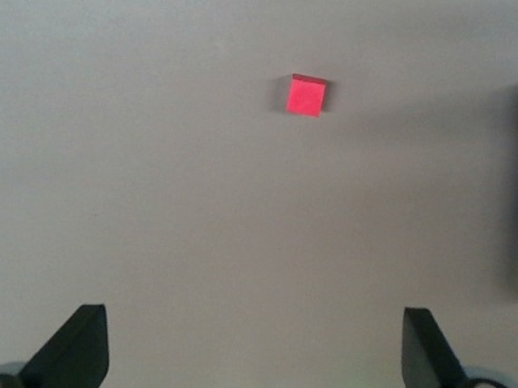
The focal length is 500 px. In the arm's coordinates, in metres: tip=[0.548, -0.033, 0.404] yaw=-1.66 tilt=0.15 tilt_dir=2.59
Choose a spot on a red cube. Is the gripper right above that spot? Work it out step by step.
Red cube: at (307, 89)
Going straight down, the gripper lands at: (302, 126)
Error right in the picture: about 0.007 m
Error up in the picture: about 0.044 m
Picture right, in the arm's axes = (cos(yaw), sin(yaw)) = (cos(-1.66), sin(-1.66)) = (-0.089, -0.996)
Picture up, in the arm's axes = (-sin(yaw), cos(yaw)) = (0.996, -0.089)
Move = error right * picture right + error up * picture up = 0.007 * (-0.089, -0.996) + 0.044 * (0.996, -0.089) = (0.043, -0.011) m
Target = tip + move = (0.548, -0.033) + (0.043, -0.011) = (0.591, -0.044) m
Distance to move = sqrt(0.043^2 + (-0.011)^2) = 0.044 m
Lined up (within 0.02 m)? 0.044 >= 0.02, so no
